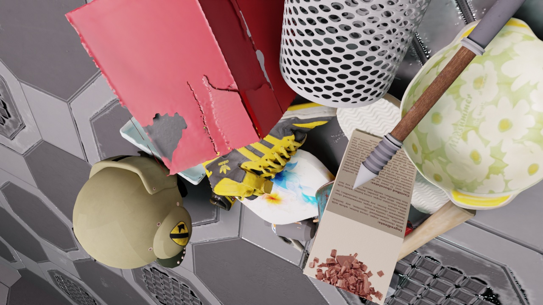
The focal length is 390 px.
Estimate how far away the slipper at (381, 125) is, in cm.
57.6
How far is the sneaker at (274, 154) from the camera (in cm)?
59.2
